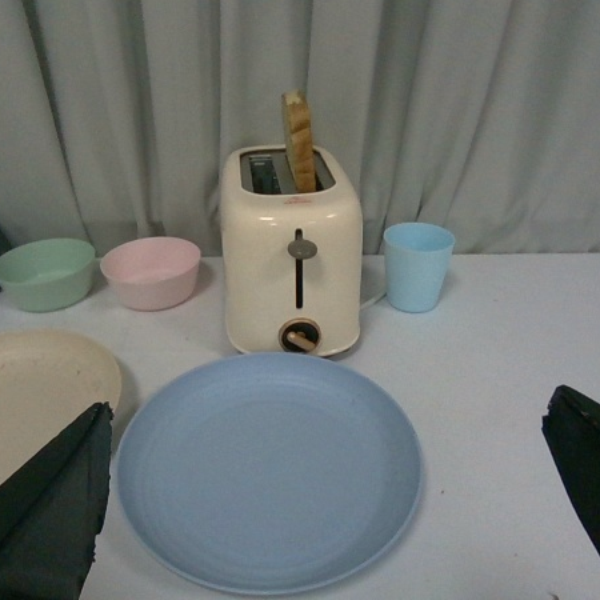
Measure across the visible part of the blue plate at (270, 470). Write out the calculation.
Actual size ≈ 21.8 cm
Edge pixels: (118, 474), (420, 474)
Apparent size = 420 - 118 = 302 px
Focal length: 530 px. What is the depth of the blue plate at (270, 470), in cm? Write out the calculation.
Depth = focal length · actual size / apparent size = 530 · 21.8 / 302 = 38.3 cm
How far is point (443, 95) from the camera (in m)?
0.59
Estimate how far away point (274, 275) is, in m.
0.47
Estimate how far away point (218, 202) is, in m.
0.68
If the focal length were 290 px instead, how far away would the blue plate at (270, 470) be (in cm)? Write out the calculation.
Depth = focal length · actual size / apparent size = 290 · 21.8 / 302 = 20.9 cm
